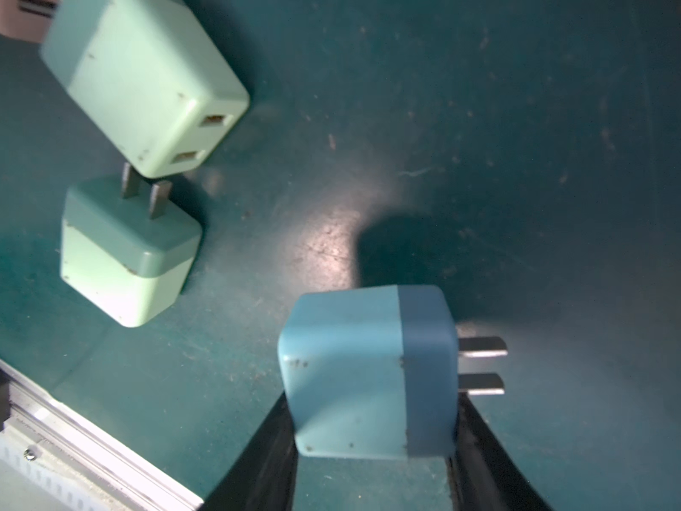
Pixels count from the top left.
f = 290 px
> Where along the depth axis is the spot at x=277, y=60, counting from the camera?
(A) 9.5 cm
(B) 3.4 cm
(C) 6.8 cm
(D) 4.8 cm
A
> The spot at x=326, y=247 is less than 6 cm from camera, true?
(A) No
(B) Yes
A
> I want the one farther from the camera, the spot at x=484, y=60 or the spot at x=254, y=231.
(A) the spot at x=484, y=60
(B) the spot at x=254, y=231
B
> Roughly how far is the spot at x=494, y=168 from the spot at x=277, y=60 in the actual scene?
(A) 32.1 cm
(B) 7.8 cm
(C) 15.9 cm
B
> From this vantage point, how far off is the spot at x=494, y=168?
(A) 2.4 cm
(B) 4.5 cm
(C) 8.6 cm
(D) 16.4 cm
C
